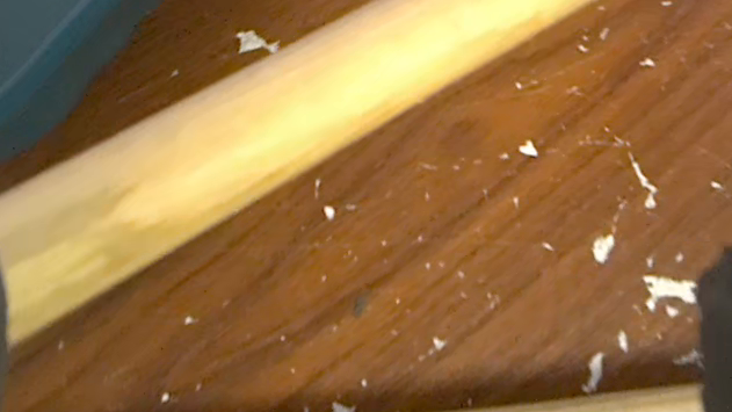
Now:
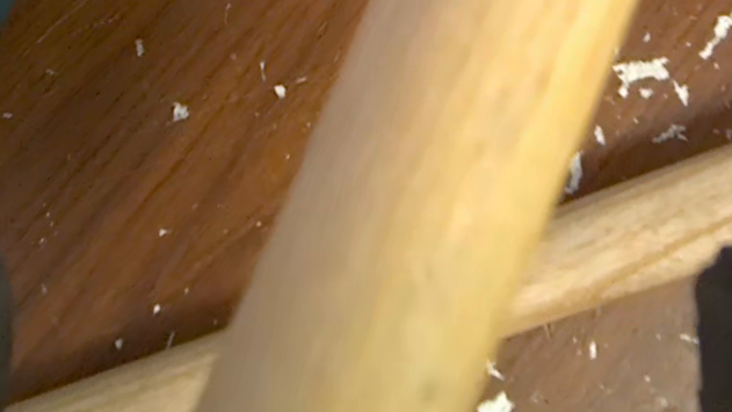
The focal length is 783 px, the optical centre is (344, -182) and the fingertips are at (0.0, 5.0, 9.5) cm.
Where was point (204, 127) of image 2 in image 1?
[251, 227]
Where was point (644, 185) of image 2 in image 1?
[664, 395]
